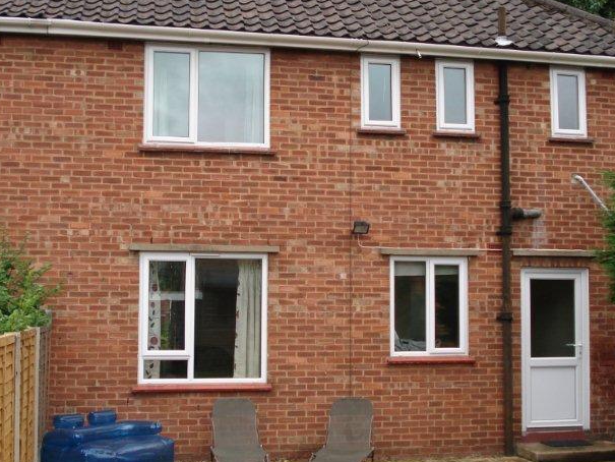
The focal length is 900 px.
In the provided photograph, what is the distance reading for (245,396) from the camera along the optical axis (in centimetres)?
1148

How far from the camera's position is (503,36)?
41.1 ft

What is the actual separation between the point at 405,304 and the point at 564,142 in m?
3.28

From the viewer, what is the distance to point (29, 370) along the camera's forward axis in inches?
328

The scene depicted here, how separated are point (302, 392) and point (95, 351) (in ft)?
8.82

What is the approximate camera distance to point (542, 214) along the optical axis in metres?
12.6

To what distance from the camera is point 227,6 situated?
1227 centimetres

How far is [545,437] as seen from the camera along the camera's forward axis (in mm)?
12378

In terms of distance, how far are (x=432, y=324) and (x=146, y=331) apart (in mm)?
3801

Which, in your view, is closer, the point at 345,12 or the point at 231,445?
the point at 231,445

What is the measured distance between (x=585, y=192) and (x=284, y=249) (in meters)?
4.46

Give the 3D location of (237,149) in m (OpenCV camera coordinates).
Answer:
(-0.91, -1.07, 11.73)

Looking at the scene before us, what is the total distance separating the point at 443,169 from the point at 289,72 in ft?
8.14

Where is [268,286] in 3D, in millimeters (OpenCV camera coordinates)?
(-501, 718, 11684)

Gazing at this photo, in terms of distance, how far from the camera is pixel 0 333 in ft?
26.4

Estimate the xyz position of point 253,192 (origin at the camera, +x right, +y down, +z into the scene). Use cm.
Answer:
(-70, -50, 1176)

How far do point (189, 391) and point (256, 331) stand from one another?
116cm

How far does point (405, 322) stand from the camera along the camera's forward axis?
12176 mm

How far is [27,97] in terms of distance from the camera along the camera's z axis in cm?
1138
